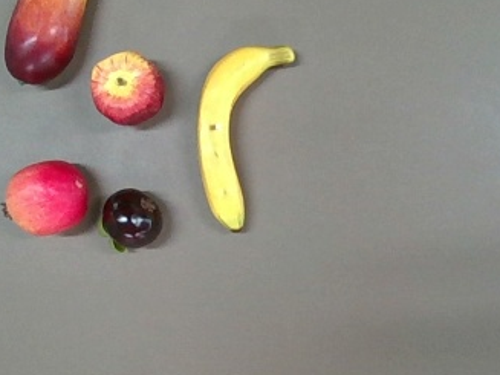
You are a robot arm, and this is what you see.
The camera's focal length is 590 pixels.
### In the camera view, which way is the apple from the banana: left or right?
left

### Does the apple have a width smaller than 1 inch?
nope

